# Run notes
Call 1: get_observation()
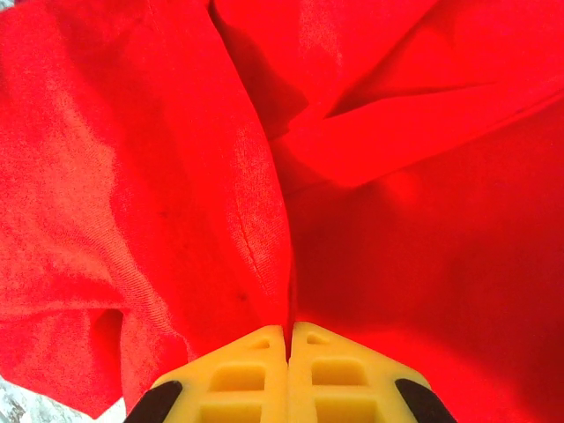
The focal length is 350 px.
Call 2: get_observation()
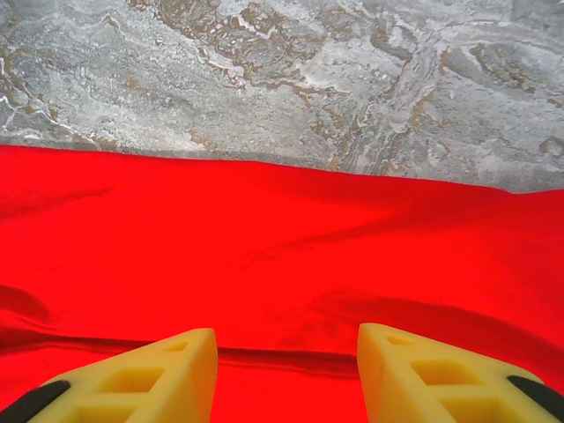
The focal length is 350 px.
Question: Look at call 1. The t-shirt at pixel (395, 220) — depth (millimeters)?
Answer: 112mm

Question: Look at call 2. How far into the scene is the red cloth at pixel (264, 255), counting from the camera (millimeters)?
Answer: 180mm

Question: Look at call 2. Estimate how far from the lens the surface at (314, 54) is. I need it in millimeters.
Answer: 192mm

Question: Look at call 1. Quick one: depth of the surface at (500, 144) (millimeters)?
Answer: 100mm

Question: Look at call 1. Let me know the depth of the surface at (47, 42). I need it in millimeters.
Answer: 125mm

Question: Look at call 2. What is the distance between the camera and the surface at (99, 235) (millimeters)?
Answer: 185mm

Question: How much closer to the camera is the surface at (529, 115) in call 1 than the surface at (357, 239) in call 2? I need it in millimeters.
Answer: 83mm

